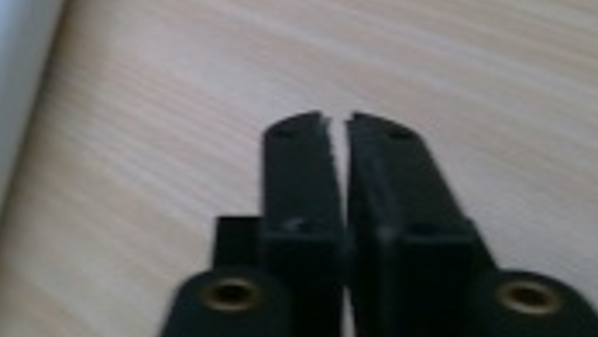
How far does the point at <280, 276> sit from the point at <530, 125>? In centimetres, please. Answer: 10.1cm
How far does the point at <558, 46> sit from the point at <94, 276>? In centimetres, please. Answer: 11.4cm
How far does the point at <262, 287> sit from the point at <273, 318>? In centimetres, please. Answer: 0.5cm
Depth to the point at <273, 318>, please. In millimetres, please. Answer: 68mm
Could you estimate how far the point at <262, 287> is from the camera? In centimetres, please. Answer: 7.2cm
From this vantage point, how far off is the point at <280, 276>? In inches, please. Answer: 3.0in
